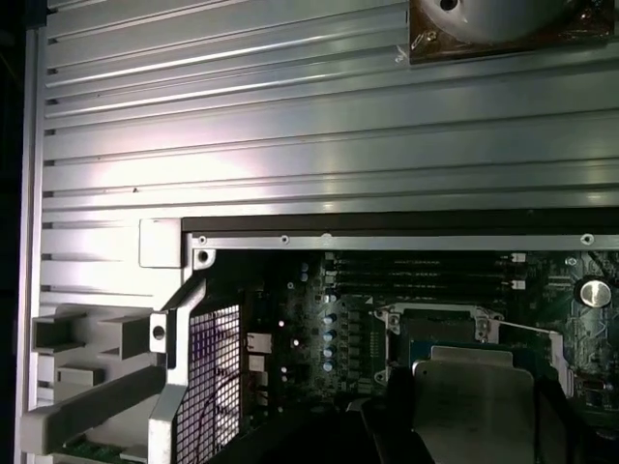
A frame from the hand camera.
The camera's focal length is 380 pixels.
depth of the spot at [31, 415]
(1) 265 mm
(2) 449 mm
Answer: 1
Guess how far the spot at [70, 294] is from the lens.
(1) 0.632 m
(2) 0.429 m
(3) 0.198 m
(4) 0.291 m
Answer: 2
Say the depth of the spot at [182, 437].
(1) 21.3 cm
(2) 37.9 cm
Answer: 1
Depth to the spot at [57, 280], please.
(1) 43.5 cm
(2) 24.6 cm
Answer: 1
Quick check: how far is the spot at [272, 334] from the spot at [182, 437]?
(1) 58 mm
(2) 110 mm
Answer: 2
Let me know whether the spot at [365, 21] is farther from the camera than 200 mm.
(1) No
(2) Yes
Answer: 2
